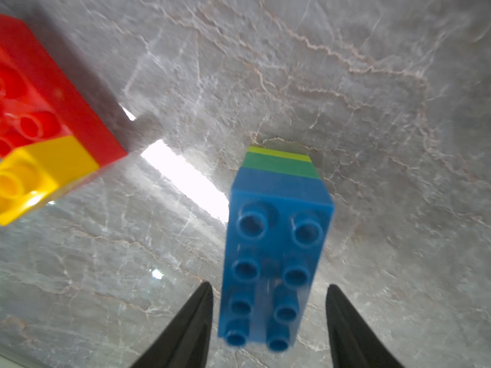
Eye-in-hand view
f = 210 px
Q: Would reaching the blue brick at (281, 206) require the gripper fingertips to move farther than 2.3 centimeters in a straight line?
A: Yep.
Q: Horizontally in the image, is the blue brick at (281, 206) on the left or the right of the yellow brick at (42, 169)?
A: Right.
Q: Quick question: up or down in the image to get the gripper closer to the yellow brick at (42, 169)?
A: Up.
